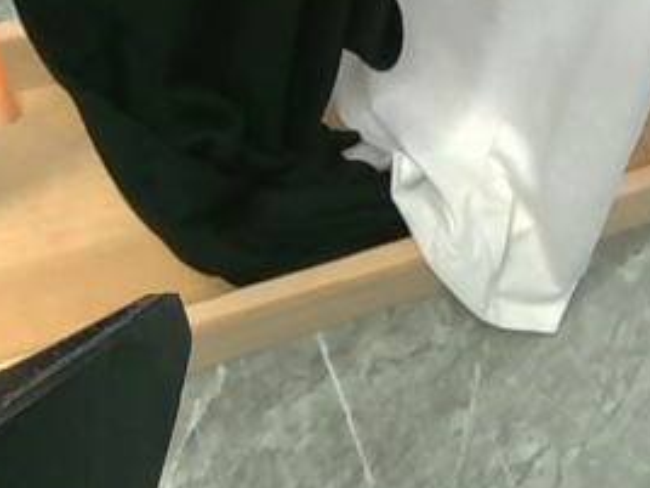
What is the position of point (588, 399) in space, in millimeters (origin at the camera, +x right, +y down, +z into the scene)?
(157, 93, 553)

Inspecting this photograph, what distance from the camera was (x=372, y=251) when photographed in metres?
0.537

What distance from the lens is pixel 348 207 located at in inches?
21.02

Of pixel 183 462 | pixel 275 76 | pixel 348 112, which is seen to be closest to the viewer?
pixel 275 76

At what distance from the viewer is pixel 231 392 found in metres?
0.548

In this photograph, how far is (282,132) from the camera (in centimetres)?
48.6

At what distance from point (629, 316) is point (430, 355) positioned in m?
0.132

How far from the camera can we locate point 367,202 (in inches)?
21.14

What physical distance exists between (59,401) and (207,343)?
16.63 inches

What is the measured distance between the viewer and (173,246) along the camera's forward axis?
50.7 cm

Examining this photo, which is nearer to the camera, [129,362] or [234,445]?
[129,362]

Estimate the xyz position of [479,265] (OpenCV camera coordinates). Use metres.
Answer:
(0.088, 0.012, 0.537)

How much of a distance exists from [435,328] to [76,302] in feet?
0.678

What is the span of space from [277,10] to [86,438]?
1.053 feet

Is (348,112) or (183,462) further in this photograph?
(348,112)

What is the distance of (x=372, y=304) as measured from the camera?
564mm

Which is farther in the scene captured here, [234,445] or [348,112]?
[348,112]

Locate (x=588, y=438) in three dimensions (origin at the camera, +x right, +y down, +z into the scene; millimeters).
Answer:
(153, 113, 542)

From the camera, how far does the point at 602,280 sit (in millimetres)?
596

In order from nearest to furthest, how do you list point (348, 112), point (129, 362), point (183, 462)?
point (129, 362) → point (183, 462) → point (348, 112)

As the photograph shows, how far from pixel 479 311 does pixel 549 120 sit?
124 millimetres

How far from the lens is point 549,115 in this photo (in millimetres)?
494

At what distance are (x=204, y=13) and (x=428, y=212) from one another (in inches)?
6.78
